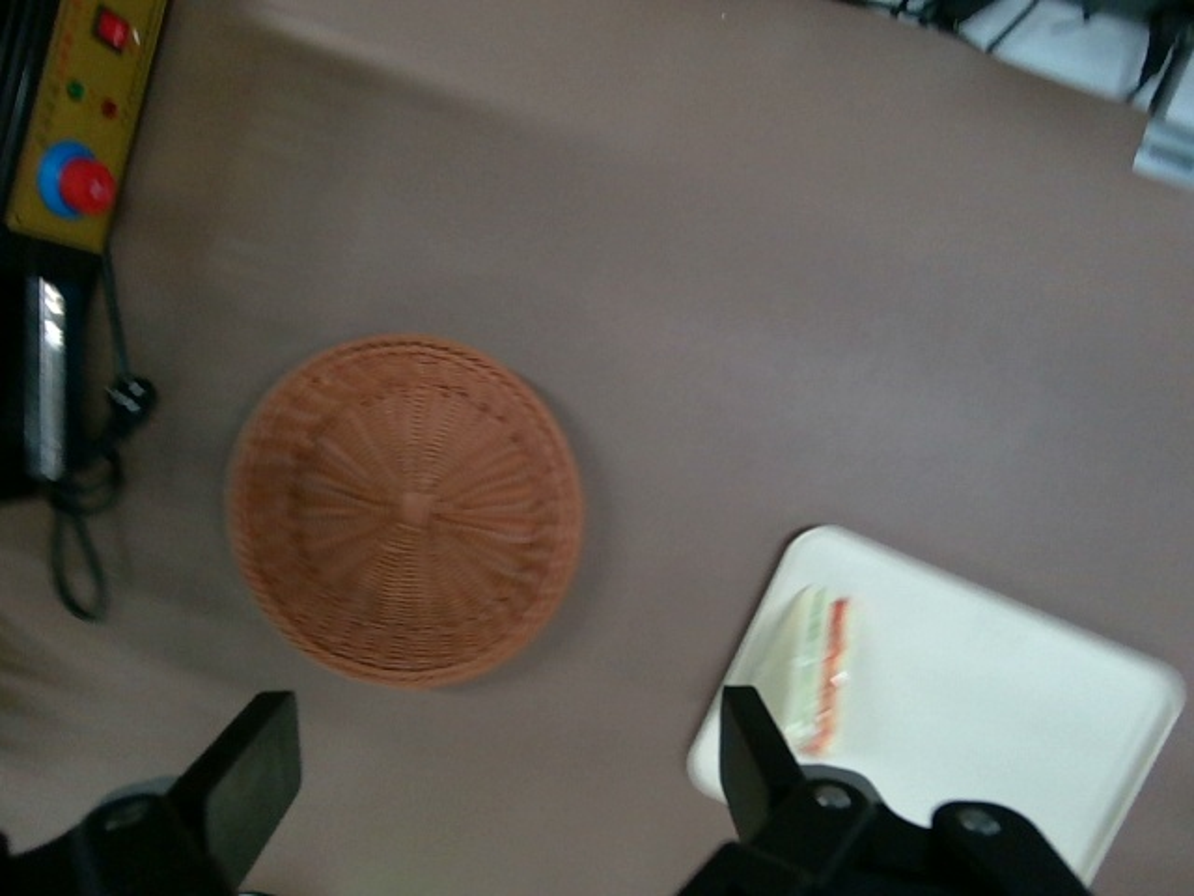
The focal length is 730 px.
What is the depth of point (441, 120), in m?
0.623
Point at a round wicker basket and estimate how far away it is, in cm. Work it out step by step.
Pixel: (403, 490)
Edges: (230, 511), (581, 511)
Size in the image = 581 − 230 = 351 px
Physical size ≈ 29.3 cm
Distance from the camera = focal length × physical size ÷ size in the image = 730 × 29.3 ÷ 351 = 60.9 cm
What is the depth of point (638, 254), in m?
0.627
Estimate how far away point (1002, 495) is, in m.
0.633
